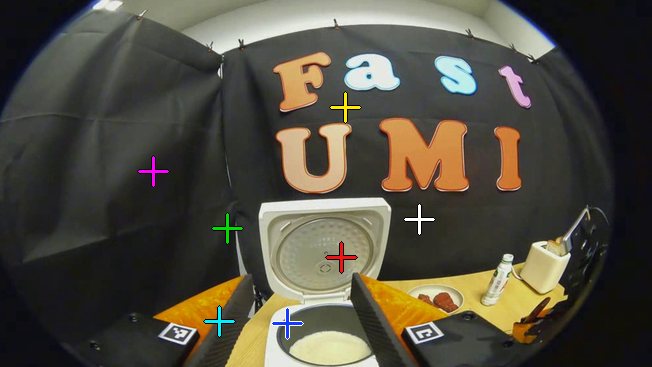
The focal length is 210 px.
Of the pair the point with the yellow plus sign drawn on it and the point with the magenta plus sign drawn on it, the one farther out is the point with the yellow plus sign drawn on it.
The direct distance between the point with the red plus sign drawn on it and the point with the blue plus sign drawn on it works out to 19.5 centimeters.
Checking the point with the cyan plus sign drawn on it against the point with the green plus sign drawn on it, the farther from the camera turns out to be the point with the green plus sign drawn on it.
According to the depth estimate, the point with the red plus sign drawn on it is 39.5 centimeters from the camera.
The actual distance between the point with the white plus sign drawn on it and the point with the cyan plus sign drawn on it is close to 82.4 centimeters.
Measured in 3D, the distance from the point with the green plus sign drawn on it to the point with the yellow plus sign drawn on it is 87.4 centimeters.
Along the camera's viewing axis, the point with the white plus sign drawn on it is 77.0 centimeters out.
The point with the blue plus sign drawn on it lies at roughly 32.9 centimeters from the camera.
